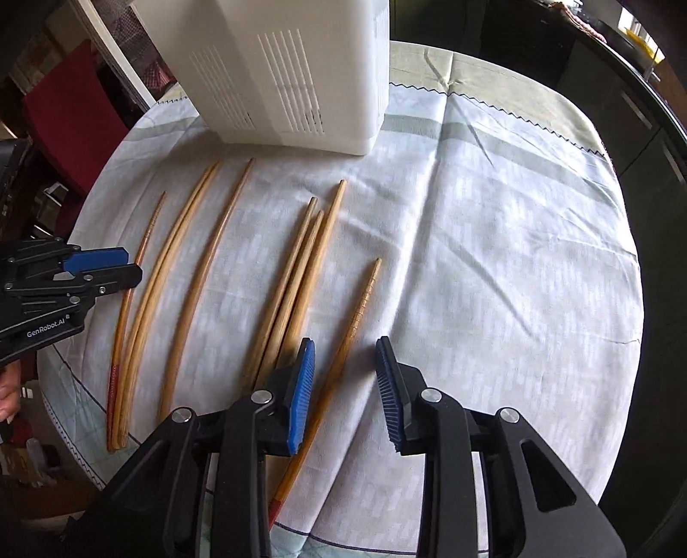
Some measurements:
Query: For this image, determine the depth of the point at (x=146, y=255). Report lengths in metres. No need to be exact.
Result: roughly 0.16 m
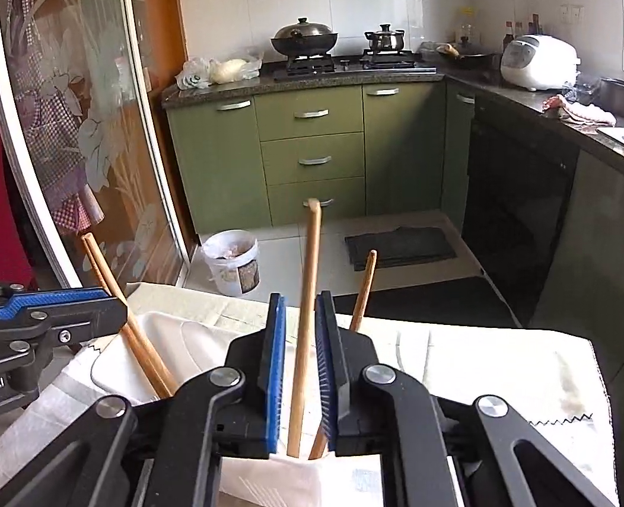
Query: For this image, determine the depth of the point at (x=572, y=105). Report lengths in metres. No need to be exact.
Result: roughly 0.76 m
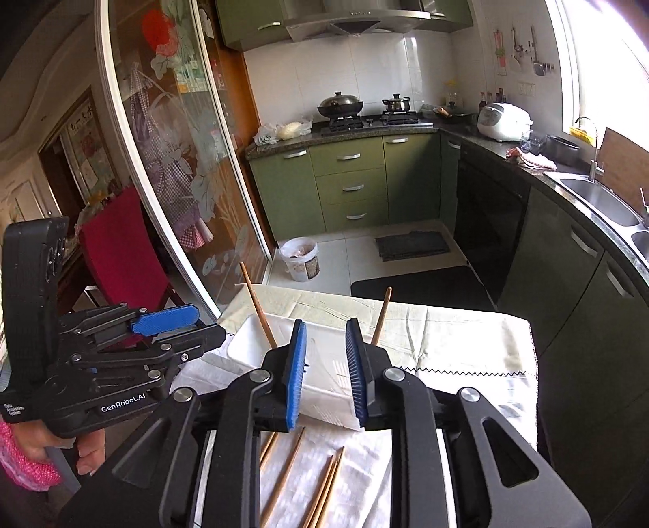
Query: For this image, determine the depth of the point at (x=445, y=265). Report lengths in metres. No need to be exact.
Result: roughly 1.46 m
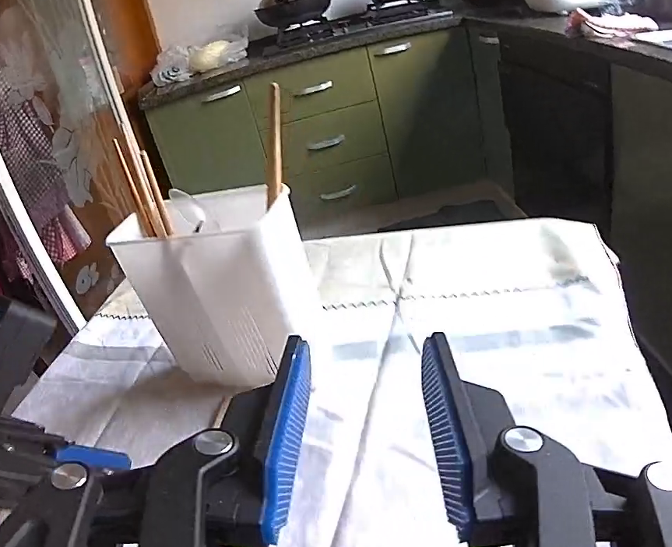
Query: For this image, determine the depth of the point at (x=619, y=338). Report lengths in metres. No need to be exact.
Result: roughly 0.33 m
